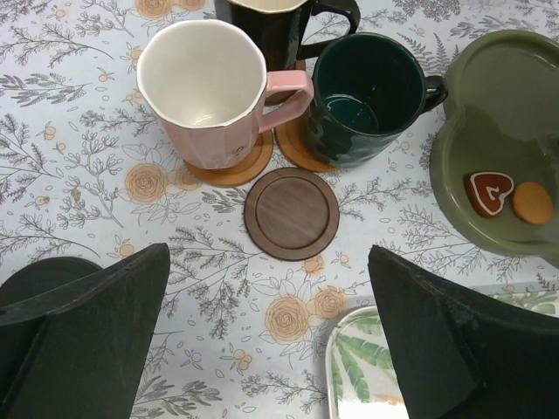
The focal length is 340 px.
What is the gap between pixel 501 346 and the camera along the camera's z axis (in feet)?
0.211

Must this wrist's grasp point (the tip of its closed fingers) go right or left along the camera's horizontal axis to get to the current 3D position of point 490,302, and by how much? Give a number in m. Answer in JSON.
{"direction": "right", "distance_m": 0.057}

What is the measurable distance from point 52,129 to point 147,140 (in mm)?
92

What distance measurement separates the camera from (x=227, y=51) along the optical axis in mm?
239

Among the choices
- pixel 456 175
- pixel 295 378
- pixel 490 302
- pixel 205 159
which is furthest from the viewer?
pixel 456 175

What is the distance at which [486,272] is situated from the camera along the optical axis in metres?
0.329

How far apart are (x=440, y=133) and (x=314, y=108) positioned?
16.5 centimetres

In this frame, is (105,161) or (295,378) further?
(105,161)

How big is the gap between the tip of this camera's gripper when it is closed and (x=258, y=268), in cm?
16.9

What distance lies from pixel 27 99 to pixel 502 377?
41.7 cm

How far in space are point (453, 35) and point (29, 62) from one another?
457 mm

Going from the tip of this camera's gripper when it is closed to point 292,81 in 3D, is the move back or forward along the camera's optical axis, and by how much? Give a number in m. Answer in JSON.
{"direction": "forward", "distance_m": 0.088}

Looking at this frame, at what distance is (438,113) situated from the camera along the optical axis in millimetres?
362

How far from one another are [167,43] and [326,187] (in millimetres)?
182

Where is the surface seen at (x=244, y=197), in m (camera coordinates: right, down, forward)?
(-0.026, -0.014, 0.328)

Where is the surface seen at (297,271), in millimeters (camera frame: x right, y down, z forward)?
(23, 55, 316)

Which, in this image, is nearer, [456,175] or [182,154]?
[182,154]

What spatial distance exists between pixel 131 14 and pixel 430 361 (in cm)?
41.6

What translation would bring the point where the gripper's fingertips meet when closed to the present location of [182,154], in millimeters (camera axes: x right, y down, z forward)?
(-72, -65, 129)

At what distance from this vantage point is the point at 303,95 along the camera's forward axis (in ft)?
0.822

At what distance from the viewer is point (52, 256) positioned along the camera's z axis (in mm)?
304

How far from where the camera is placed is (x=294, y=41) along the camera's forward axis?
0.280 m

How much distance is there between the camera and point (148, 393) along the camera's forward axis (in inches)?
11.26

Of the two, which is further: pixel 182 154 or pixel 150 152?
pixel 150 152

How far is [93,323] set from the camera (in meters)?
0.088

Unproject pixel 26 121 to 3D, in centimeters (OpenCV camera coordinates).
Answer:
(-23.9, -8.8, 32.9)

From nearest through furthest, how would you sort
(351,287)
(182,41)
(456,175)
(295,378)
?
(182,41) → (295,378) → (351,287) → (456,175)
